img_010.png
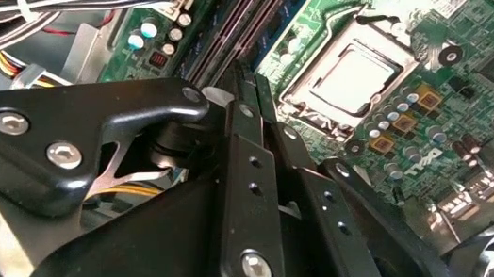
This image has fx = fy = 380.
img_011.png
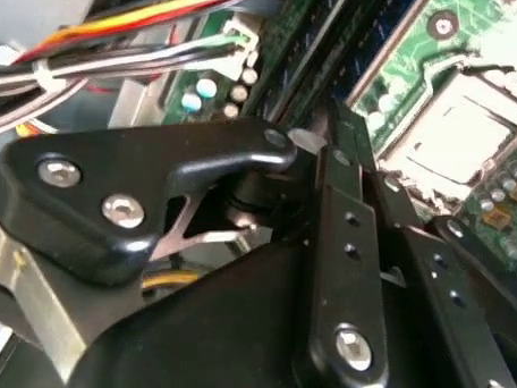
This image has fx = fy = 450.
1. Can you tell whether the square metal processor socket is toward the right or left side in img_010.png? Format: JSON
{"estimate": "right"}
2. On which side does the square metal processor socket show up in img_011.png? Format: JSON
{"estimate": "right"}
